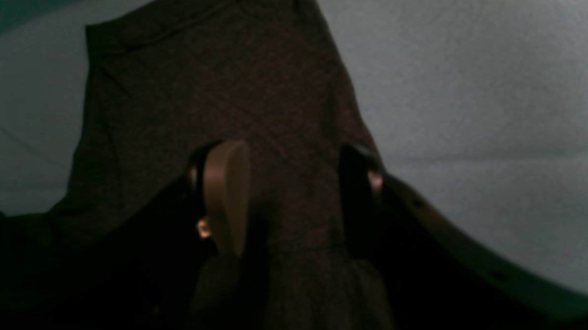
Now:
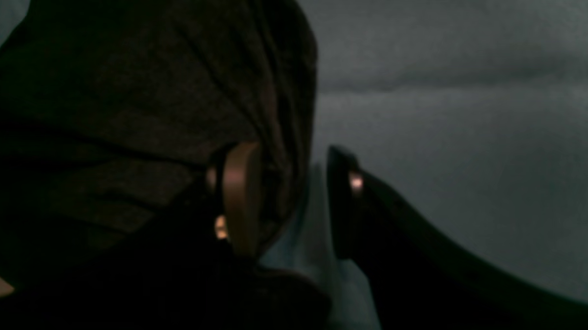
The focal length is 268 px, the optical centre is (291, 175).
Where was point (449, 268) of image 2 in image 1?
on the gripper
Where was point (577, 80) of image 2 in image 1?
out of view
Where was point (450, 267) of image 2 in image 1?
on the gripper
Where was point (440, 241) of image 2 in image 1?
on the gripper
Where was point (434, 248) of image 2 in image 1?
on the gripper
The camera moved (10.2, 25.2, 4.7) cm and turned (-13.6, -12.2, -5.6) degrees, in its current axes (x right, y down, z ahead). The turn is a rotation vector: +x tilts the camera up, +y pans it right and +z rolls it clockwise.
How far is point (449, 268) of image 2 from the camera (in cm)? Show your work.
Match in image 1: it moves with the camera, so can't triangulate
Depth by eye ≈ 5.6 cm
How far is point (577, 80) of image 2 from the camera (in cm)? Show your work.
Match in image 1: out of view, so can't triangulate
Depth by eye ≈ 9.8 cm
